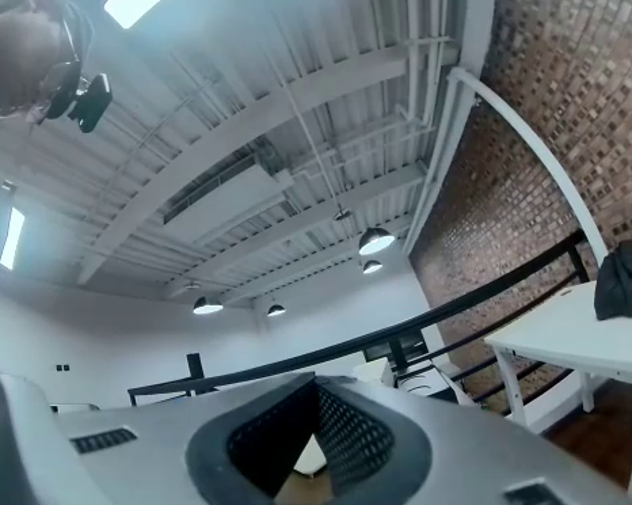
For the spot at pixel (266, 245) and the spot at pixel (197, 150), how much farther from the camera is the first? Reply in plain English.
About 1.99 m.
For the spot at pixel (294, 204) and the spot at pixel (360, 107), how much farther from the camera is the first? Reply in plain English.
About 1.30 m.
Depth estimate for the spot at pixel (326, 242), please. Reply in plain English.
I'd estimate 5.16 m.
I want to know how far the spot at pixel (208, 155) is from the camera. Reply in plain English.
It's about 1.69 m away.
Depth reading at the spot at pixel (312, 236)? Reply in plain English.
About 4.66 m from the camera.
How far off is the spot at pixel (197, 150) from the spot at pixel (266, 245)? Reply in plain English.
Looks like 2.17 m.
